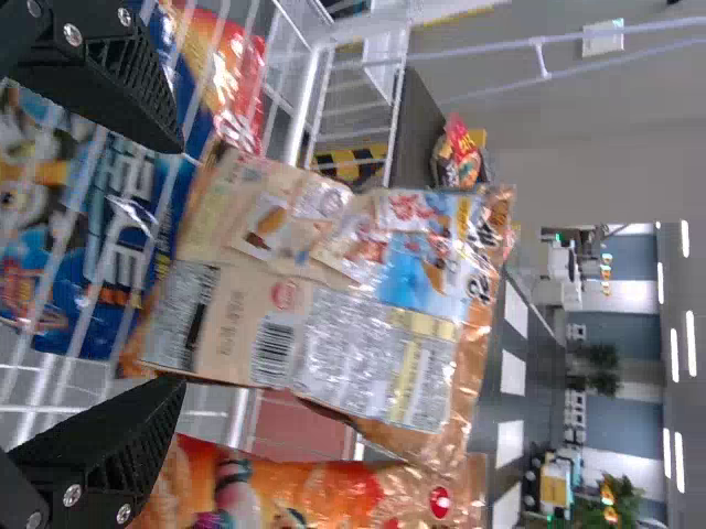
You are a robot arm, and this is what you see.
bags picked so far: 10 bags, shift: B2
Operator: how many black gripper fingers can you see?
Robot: There are two black gripper fingers in view.
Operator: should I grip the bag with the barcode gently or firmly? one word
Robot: Gently
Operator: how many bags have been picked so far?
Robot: 10 bags have been picked so far.
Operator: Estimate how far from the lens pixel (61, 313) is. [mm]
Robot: ~290 millimetres.
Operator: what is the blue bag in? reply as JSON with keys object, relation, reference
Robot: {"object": "blue bag", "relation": "in", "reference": "white wire basket"}
